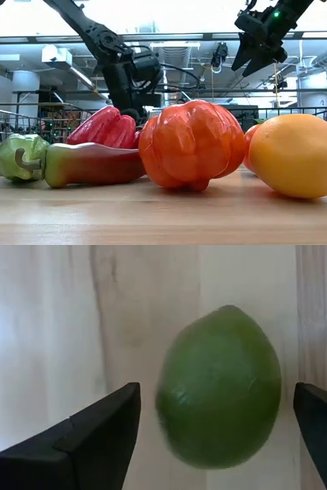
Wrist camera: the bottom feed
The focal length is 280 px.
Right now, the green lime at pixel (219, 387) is 0.6 inches from the gripper tips.
